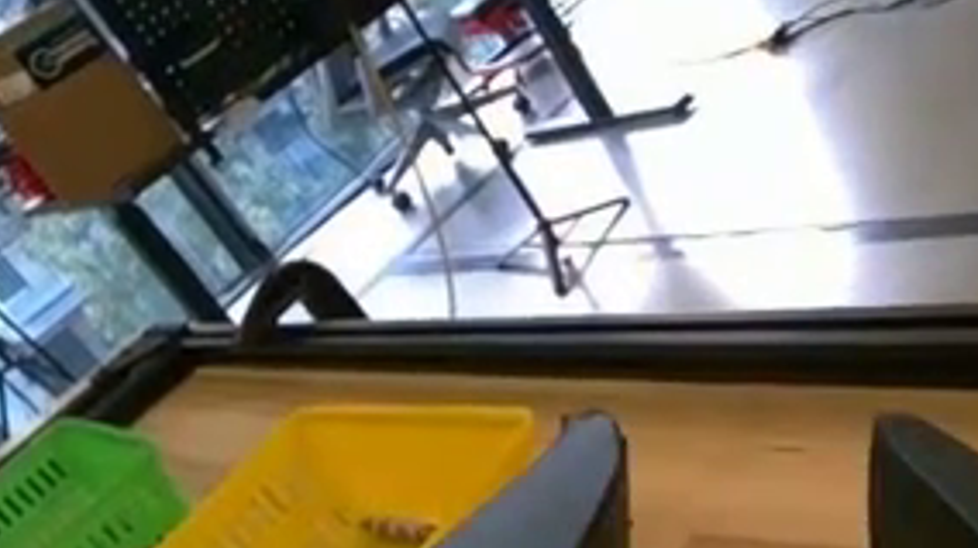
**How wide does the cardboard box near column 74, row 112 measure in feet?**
0.9 feet

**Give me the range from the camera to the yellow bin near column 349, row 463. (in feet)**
1.5 feet

